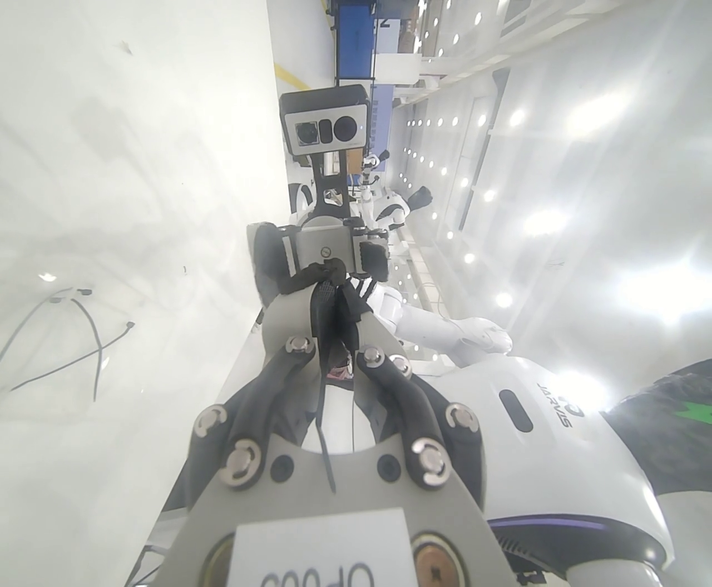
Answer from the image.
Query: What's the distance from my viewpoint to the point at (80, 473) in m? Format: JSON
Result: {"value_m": 0.196}
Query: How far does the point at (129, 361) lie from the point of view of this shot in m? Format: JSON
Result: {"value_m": 0.235}
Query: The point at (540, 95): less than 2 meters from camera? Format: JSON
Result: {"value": false}
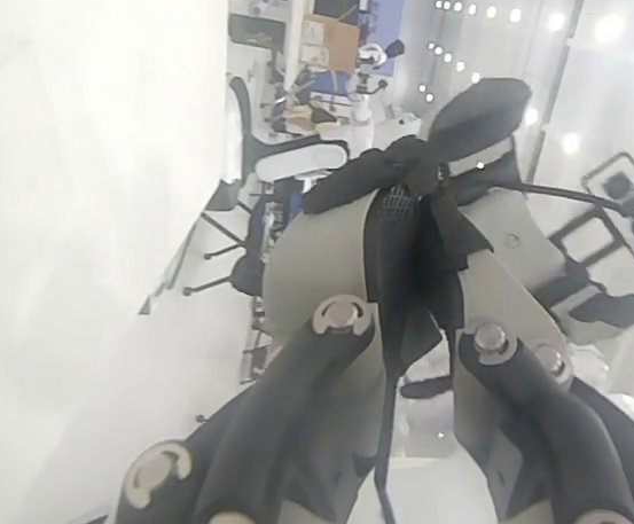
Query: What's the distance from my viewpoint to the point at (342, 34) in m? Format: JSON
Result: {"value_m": 2.269}
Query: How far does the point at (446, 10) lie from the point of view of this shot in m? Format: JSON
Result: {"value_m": 6.130}
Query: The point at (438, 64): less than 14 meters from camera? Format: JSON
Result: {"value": true}
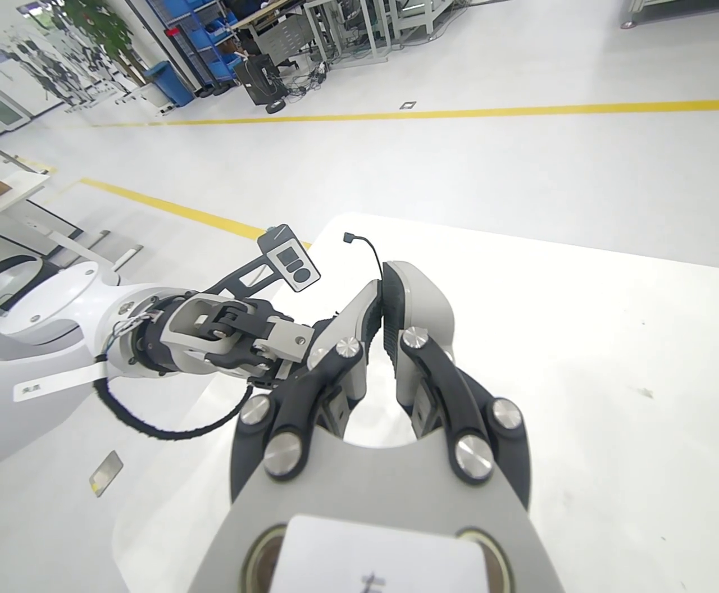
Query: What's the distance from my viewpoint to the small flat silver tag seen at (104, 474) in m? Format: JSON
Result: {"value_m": 1.150}
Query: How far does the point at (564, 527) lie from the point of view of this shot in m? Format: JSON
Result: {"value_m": 0.223}
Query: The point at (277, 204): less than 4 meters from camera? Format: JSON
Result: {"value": true}
